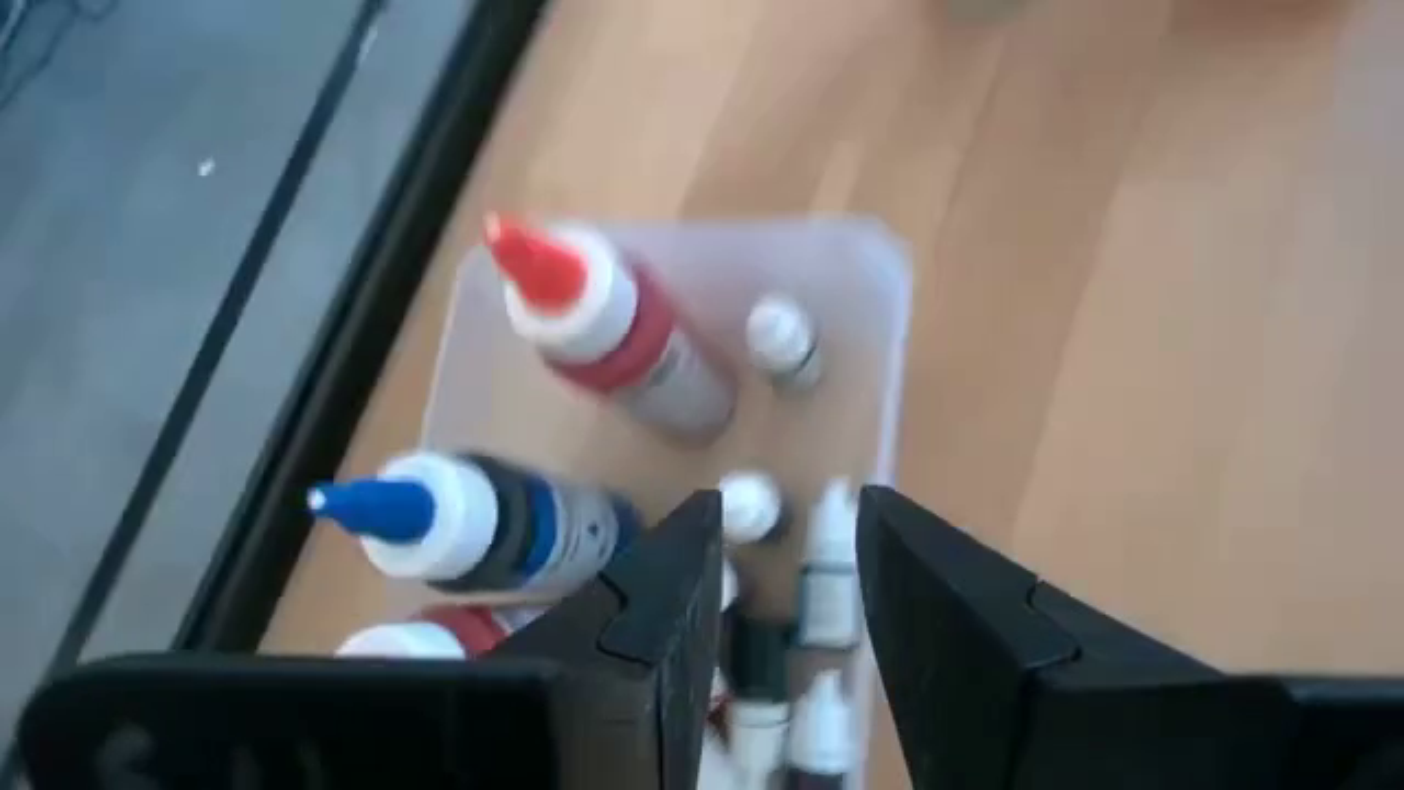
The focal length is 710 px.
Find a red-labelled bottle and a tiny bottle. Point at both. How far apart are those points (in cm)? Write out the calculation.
Red-labelled bottle: pixel (593, 310), depth ≈ 15.7 cm
Tiny bottle: pixel (782, 339), depth ≈ 20.4 cm
Gap across the image ≈ 4.7 cm
Depth gap = 20.4 - 15.7 = 4.7 cm
Total distance = √(gap across the image² + depth gap²) = √(4.7² + 4.7²) = 6.6 cm
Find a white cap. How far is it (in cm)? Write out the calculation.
Pixel: (749, 490)
Edges: (747, 469), (755, 541)
Apparent size = √((755 - 747)² + (541 - 469)²) = 72 px
Actual size ≈ 2.0 cm
Depth = focal length · actual size / apparent size = 710 · 2.0 / 72 = 19.7 cm
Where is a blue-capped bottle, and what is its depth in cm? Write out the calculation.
Pixel: (470, 525)
Edges: (468, 590), (477, 454)
Apparent size = √((477 - 468)² + (590 - 454)²) = 136 px
Actual size ≈ 3.1 cm
Depth = focal length · actual size / apparent size = 710 · 3.1 / 136 = 16.2 cm
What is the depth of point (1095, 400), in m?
0.209
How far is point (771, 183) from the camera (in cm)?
25.6
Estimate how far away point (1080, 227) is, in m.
0.222
